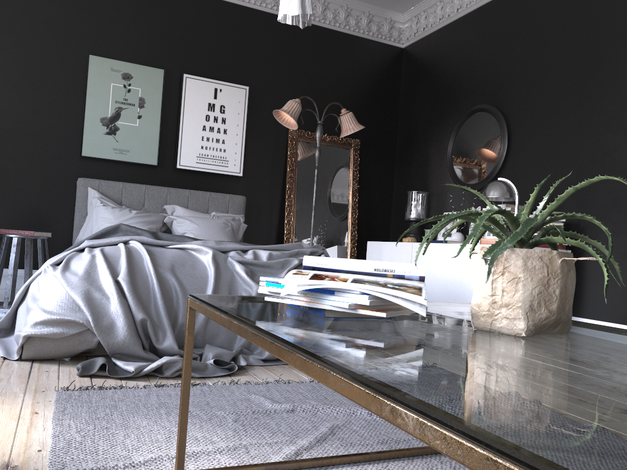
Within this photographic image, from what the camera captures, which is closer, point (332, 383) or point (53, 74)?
point (332, 383)

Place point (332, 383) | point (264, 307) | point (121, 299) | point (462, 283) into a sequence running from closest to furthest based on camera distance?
point (332, 383) → point (264, 307) → point (121, 299) → point (462, 283)

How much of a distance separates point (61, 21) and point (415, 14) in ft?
13.7

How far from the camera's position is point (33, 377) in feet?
8.78

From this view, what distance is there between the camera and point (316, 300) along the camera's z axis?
124 centimetres

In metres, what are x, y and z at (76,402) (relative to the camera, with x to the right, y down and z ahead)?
(-1.00, 0.66, 2.30)

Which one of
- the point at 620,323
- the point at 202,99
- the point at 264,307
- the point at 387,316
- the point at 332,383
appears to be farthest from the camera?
the point at 202,99

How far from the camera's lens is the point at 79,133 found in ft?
18.5

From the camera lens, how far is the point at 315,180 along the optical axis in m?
6.04

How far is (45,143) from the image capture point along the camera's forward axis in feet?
18.1

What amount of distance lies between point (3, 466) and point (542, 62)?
5216mm

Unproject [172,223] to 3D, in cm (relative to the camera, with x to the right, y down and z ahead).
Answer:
(-144, -23, 557)

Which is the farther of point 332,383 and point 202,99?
point 202,99

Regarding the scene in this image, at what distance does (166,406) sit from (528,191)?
4052mm

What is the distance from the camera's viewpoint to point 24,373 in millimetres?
2730

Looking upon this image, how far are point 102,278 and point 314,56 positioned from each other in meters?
4.56

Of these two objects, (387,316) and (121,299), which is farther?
(121,299)

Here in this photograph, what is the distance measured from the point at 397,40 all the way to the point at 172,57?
2972 mm

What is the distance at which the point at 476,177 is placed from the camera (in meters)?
5.76

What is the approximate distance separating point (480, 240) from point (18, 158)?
453 centimetres

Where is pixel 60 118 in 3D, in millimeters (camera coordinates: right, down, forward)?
(-2588, -1306, 5563)

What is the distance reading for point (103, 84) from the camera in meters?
5.68

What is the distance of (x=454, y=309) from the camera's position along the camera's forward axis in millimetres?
1725
